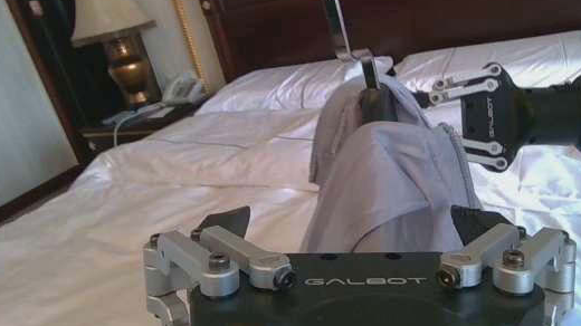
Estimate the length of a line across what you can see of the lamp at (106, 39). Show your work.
True size ≈ 35.8 cm
Opposite edges: (72, 39), (139, 40)
Size in pixels = √((139 - 72)² + (40 - 39)²) = 67 px
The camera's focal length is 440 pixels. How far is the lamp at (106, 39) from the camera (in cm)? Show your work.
Distance = focal length × true size / size in pixels = 440 × 35.8 / 67 = 235.1 cm
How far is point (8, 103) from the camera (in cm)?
312.1
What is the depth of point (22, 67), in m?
3.211
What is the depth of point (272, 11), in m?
2.159
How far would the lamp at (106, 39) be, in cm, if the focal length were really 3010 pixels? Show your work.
Distance = focal length × true size / size in pixels = 3010 × 35.8 / 67 = 1608.3 cm
